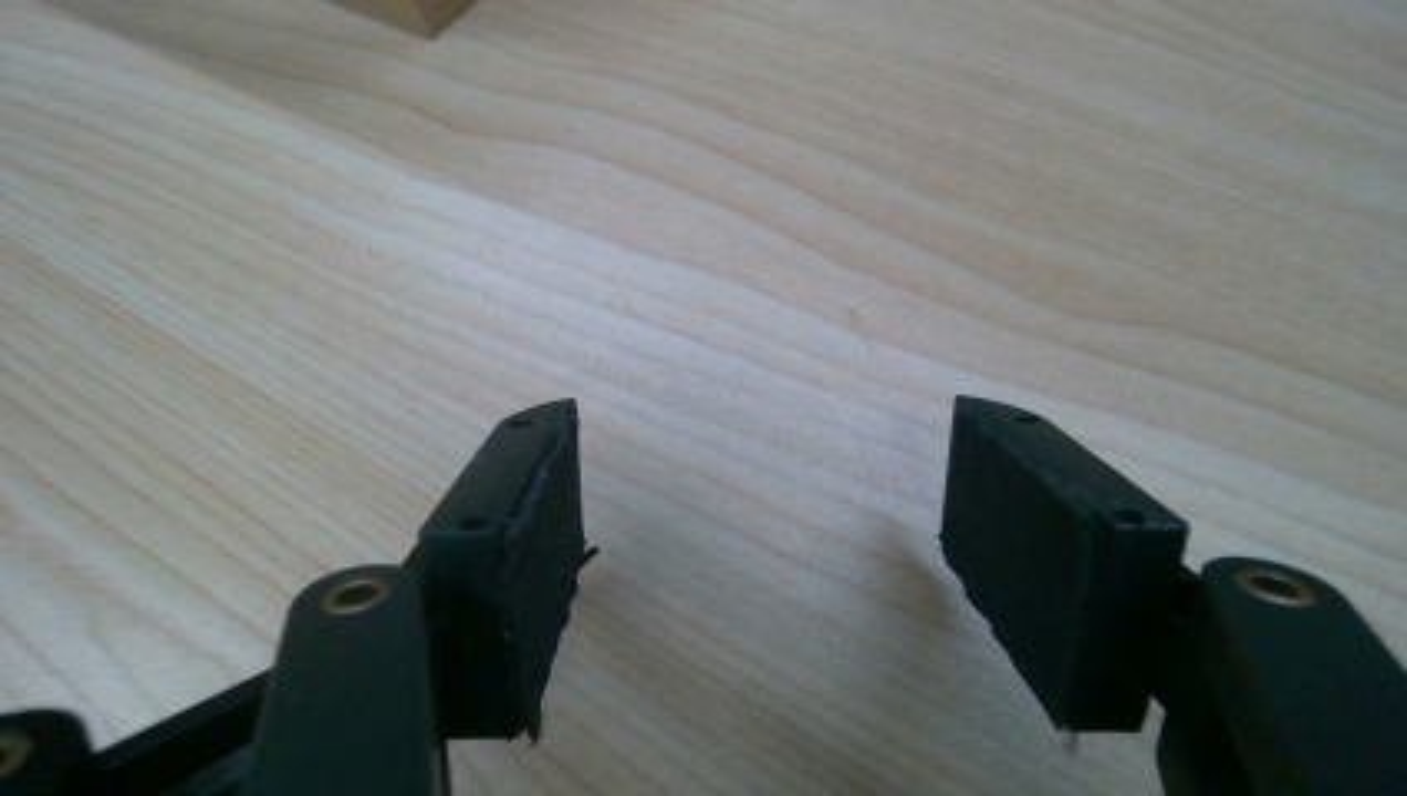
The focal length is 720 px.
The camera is 0.112m above the work surface.
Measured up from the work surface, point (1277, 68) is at 0.000m.
